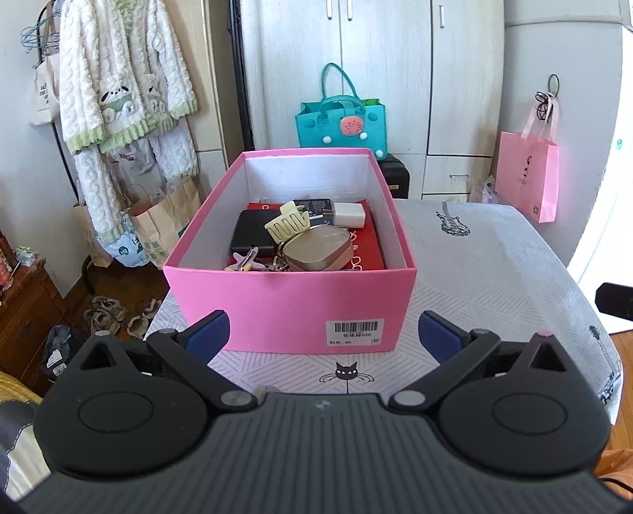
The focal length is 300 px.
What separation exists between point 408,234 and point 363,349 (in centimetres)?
22.9

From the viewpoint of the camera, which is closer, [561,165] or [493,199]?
[561,165]

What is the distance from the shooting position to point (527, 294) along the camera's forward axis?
32.3 cm

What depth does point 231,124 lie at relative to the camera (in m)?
1.258

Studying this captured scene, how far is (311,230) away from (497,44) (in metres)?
1.212

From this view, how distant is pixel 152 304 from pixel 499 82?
5.897 feet

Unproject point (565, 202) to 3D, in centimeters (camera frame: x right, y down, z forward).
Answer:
(78.6, -13.6, 70.1)

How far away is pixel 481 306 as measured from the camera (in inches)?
12.48

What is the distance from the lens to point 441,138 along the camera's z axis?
1.129 meters

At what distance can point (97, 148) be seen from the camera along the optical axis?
27.96 inches

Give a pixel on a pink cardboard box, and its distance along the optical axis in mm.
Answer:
[289, 308], 235 mm

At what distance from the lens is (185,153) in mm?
1161

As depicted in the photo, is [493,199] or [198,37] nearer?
[198,37]

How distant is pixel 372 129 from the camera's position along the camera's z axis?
93.2 centimetres

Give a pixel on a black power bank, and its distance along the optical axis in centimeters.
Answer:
[251,233], 40.5 centimeters

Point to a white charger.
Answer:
(349, 214)

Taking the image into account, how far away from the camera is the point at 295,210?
371mm

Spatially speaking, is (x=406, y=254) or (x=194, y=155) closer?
(x=406, y=254)

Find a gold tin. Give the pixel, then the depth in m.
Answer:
(318,250), 0.339 m

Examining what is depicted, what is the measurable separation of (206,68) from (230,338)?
3.866ft

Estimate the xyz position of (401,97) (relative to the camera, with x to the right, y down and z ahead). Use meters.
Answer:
(0.315, -0.577, 1.029)

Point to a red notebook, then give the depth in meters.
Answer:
(368, 241), 0.383 meters
